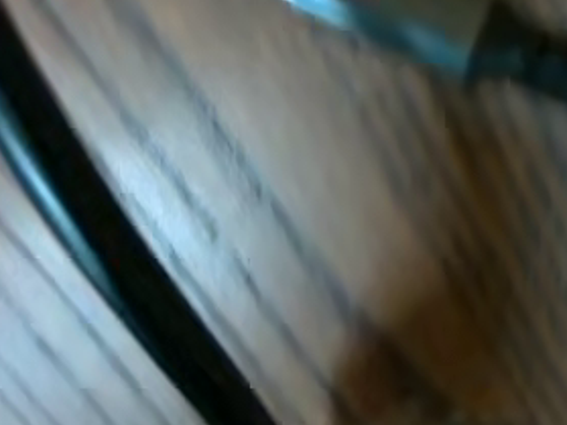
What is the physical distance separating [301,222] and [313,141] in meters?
0.012

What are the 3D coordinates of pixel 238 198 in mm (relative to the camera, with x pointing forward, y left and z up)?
(92, 6, 2)

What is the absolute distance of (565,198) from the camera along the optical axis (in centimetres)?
8.1

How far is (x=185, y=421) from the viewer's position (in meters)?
0.109

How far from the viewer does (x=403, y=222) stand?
88 millimetres

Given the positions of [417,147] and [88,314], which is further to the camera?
[88,314]

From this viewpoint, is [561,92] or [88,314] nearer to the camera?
[561,92]

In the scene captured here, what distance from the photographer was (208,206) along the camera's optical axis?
0.307 feet

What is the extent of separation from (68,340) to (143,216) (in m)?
0.026

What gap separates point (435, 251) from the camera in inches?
3.45

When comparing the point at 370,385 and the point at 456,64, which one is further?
the point at 370,385

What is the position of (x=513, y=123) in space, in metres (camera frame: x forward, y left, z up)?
(0.079, -0.029, 0.011)

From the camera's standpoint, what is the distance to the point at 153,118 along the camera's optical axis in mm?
91

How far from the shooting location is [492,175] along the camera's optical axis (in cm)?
8.2

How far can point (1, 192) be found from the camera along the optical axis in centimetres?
10.1

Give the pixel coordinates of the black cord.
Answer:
(76, 216)

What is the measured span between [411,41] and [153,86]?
0.034m

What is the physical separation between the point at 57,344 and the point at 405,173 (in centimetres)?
6.2
